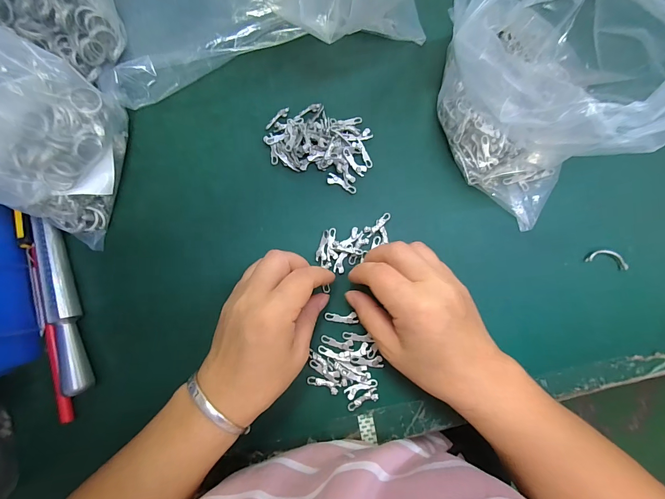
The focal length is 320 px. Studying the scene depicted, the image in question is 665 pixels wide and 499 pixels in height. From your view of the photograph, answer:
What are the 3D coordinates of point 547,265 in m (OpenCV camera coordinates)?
(0.193, 0.015, 0.288)

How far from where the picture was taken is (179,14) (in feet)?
0.991

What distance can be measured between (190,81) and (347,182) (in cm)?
17.3

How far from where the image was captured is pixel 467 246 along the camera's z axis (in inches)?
11.43

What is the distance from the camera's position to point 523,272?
0.944ft

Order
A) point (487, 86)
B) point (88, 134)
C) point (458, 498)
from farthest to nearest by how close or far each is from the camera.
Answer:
point (88, 134)
point (487, 86)
point (458, 498)

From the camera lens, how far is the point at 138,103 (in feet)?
0.954

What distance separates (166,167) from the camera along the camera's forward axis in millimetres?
292

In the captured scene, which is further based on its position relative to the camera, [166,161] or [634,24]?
[166,161]

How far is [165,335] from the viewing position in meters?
0.282

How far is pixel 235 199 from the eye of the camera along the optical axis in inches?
11.24

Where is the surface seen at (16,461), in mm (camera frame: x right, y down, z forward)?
(-258, 173, 264)

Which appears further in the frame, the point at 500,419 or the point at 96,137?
the point at 96,137

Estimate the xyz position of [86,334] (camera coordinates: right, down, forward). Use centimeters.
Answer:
(-21.1, 7.3, 27.6)

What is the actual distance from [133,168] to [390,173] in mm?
233

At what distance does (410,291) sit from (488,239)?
0.126 m

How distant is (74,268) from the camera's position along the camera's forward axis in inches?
11.17

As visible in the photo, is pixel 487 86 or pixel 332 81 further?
pixel 332 81

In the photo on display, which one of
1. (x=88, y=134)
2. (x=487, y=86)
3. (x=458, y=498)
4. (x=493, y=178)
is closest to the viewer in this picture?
(x=458, y=498)

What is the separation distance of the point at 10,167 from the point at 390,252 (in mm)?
283

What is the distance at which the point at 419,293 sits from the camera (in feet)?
0.687

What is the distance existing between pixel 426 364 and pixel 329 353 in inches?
3.62

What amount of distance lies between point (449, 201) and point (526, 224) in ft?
0.234
